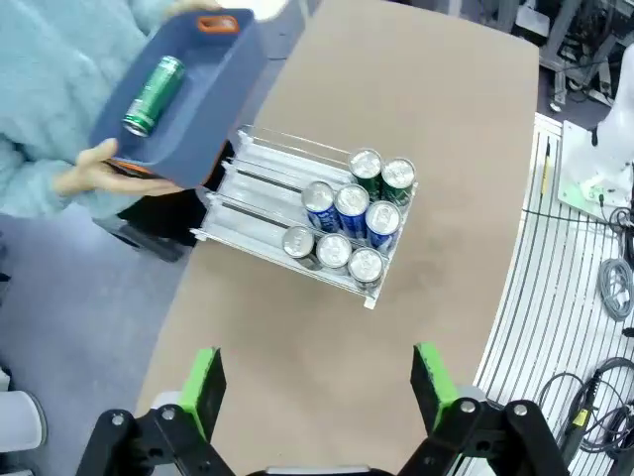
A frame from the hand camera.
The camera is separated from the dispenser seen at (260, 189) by 70.9 centimeters.
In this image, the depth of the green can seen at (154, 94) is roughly 48.2 centimeters.
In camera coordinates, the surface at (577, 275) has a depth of 69.5 centimeters.
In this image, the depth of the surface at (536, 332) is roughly 68.2 centimeters.
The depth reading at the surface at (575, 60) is 143.2 centimeters.
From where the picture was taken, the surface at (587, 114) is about 154.2 centimeters away.
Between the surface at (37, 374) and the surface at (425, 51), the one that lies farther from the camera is the surface at (37, 374).
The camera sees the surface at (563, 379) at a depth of 64.0 centimeters.
